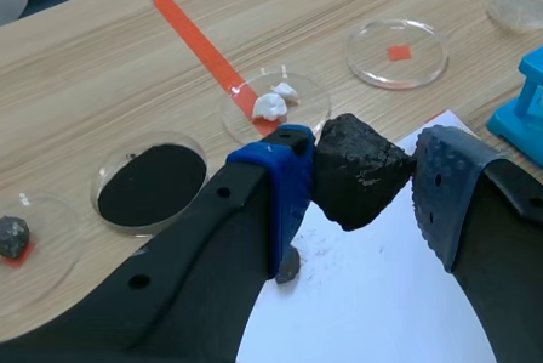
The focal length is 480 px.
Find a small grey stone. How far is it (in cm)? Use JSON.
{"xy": [9, 234], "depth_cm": 31.5}
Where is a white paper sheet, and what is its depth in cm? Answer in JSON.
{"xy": [372, 340], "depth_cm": 27.8}
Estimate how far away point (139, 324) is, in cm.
6.8
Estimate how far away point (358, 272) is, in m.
0.31
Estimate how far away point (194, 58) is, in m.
0.45
